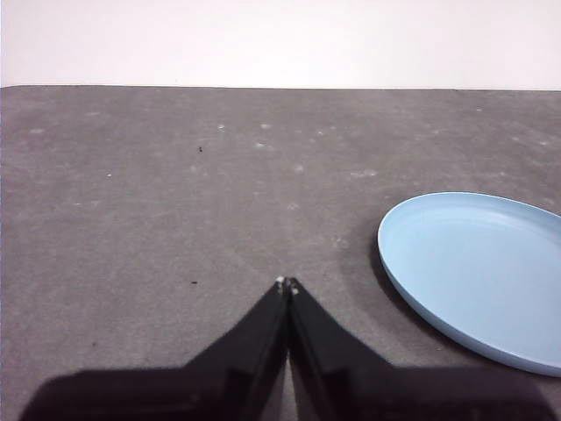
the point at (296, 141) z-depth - 55.5cm
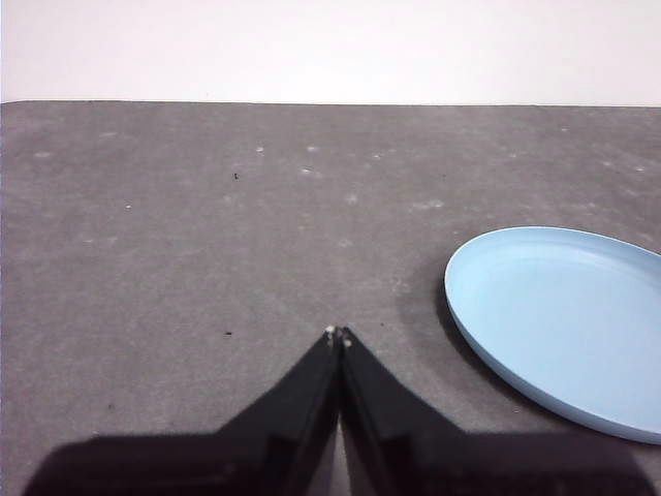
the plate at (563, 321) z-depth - 33.3cm
